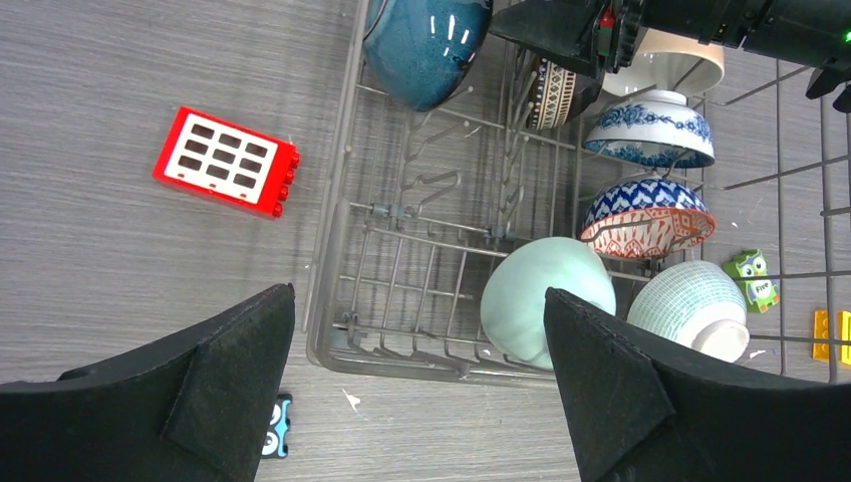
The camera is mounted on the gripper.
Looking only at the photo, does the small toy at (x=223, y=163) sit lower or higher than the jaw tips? higher
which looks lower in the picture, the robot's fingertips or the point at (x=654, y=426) the point at (x=654, y=426)
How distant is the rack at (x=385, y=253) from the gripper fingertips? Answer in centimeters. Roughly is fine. 27
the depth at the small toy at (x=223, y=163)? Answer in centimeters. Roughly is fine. 35
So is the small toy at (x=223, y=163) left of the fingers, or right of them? left
